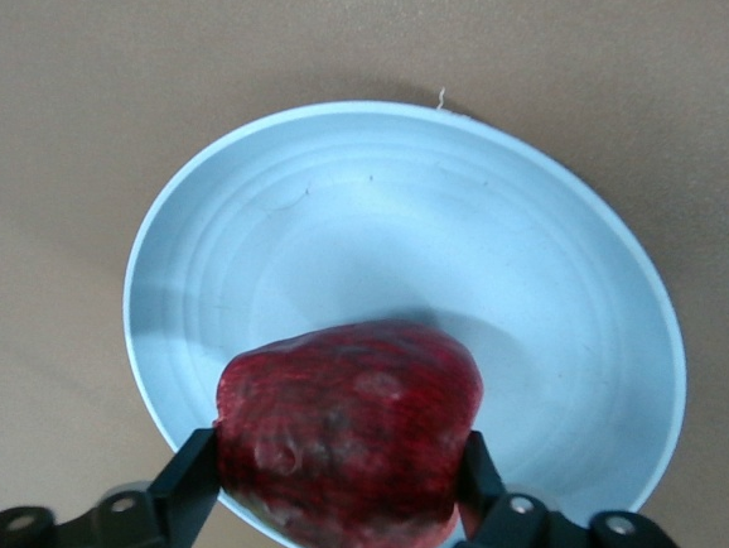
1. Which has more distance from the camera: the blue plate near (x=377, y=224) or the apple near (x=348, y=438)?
the blue plate
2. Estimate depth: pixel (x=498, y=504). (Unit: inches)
4.3in
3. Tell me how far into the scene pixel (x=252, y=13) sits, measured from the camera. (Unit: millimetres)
156mm
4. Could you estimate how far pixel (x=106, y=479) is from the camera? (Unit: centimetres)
27.8cm
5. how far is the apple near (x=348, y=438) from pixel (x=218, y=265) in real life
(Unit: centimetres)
9.2cm
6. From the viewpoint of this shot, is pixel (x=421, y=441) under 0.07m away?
no
